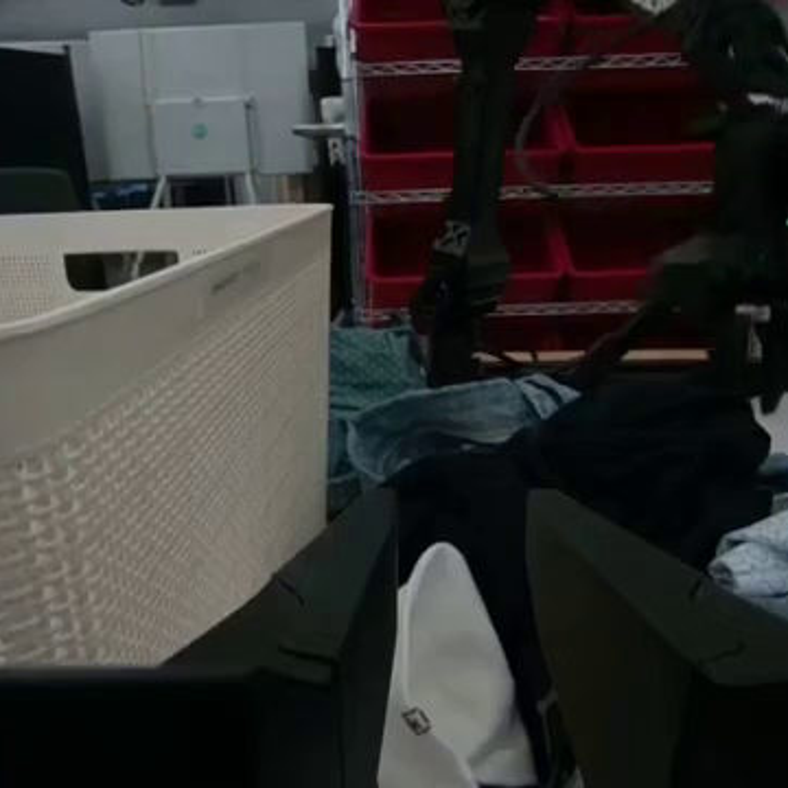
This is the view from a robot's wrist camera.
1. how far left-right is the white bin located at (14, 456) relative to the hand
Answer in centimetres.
left: 8.7
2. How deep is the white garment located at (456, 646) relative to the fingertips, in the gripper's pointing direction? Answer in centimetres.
12.3
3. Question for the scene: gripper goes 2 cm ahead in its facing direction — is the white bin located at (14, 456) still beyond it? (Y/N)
Y
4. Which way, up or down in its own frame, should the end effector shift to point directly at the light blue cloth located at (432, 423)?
down
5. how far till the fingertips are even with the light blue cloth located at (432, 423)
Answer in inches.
13.7
